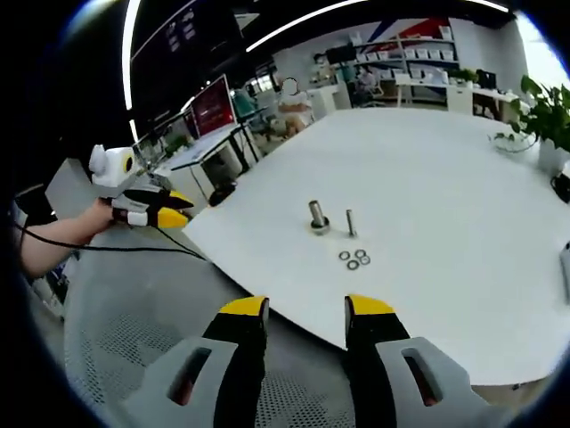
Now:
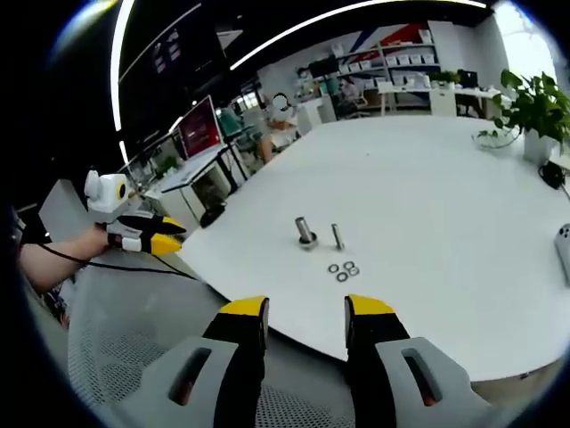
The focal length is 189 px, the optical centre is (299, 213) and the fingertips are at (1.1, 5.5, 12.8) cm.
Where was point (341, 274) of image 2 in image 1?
[352, 262]
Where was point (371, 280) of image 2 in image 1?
[381, 270]
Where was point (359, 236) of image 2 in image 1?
[371, 225]
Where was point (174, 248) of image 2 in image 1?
[181, 222]
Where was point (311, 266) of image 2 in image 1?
[321, 251]
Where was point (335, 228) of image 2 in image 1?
[349, 214]
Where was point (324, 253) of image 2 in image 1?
[336, 239]
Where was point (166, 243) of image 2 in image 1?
[173, 217]
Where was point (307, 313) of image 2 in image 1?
[313, 299]
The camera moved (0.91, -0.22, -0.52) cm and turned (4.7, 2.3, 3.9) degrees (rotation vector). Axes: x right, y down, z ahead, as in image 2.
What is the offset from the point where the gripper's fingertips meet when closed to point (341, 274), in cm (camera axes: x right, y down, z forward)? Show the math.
In image 1: (352, 262)
Lens distortion: small
Corrected for the turn = (352, 262) rotated by (-4.7, -2.3, -3.9) degrees = (349, 275)
Parallax in x = 349 − 341 = 8 px, too small to triangulate
Estimated depth ≈ 29.3 cm
Right of the camera ≈ 7.0 cm
Down from the camera ≈ 10.0 cm
From the fingertips = (right, down, depth) − fingertips = (7.0, 10.0, 29.3) − (1.1, 5.5, 12.8) = (5.9, 4.5, 16.5) cm
If I closed now, would that point be between the fingertips? no
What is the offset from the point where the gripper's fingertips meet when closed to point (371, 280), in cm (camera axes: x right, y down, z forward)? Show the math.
In image 1: (381, 270)
Lens distortion: small
Corrected for the turn = (381, 270) rotated by (-4.7, -2.3, -3.9) degrees = (378, 281)
Parallax in x = 378 − 371 = 7 px, too small to triangulate
Estimated depth ≈ 26.4 cm
Right of the camera ≈ 11.2 cm
Down from the camera ≈ 10.3 cm
From the fingertips = (right, down, depth) − fingertips = (11.2, 10.3, 26.4) − (1.1, 5.5, 12.8) = (10.1, 4.8, 13.6) cm
If I closed now, would that point be between the fingertips? no
